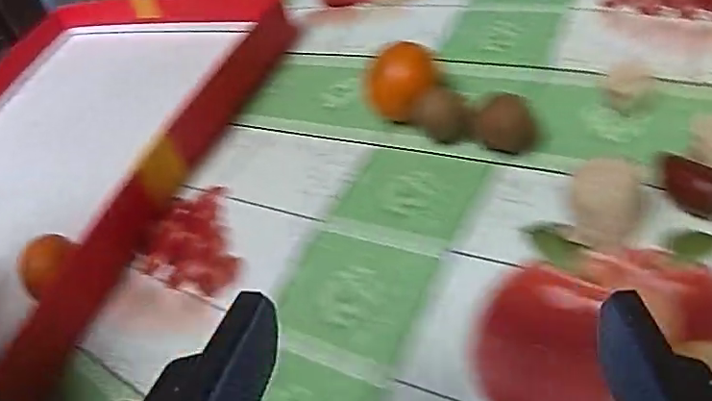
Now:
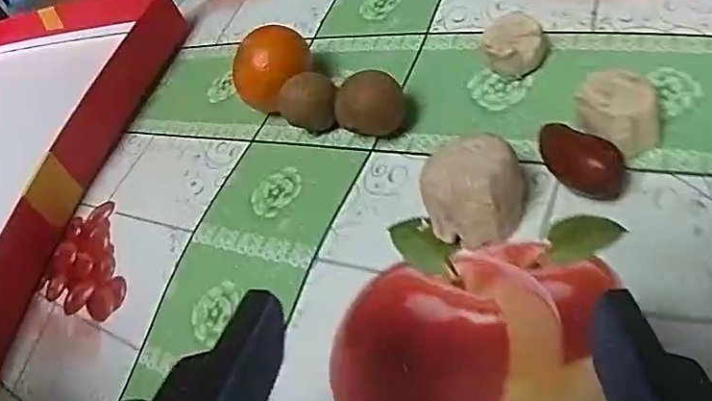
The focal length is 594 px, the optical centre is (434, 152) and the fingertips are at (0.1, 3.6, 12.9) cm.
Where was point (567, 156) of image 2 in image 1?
[682, 181]
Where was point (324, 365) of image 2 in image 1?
[459, 343]
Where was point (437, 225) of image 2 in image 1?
[571, 229]
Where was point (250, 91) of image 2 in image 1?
[388, 100]
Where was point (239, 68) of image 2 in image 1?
[376, 78]
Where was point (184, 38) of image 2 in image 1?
[289, 45]
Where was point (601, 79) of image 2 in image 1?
[708, 121]
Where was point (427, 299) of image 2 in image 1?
[561, 290]
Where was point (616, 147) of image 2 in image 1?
out of view
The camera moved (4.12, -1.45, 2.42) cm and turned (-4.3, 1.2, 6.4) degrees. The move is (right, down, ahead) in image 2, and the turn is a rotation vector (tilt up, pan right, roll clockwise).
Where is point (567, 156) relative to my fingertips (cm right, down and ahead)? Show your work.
Same point in image 1: (682, 181)
Lens distortion: too large to triangulate
Depth ~ 15.7 cm
Right of the camera = (x - centre x) * depth / focal length = (567 - 434) * 15.7 / 594 = 3.5 cm
Down from the camera = (y - centre y) * depth / focal length = (156 - 152) * 15.7 / 594 = 0.1 cm
Offset = (right, down, depth) - fingertips = (3.5, 0.1, 15.7) - (0.1, 3.6, 12.9) = (3.4, -3.5, 2.8) cm
Between the fingers? no
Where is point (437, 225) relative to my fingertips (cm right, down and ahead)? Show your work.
Same point in image 1: (571, 229)
Lens distortion: small
With the camera's turn undone = (571, 229) rotated by (4.3, -1.2, -6.4) degrees = (562, 169)
Parallax in x = 562 - 437 = 125 px
Pixels from centre = 562 - 434 = 128 px
Depth = (focal length * move right - pixels from centre * move ahead) / parallax = (594 * 4.12 - 128 * 2.42) / 125 = (2447.28 - 309.76) / 125 = 2137.52 / 125 = 17.1 cm
Right of the camera = (x - centre x) * depth / focal length = (437 - 434) * 17.1 / 594 = 0.1 cm
Down from the camera = (y - centre y) * depth / focal length = (225 - 152) * 17.1 / 594 = 2.1 cm
Offset = (right, down, depth) - fingertips = (0.1, 2.1, 17.1) - (0.1, 3.6, 12.9) = (0.0, -1.5, 4.2) cm
Between the fingers? no
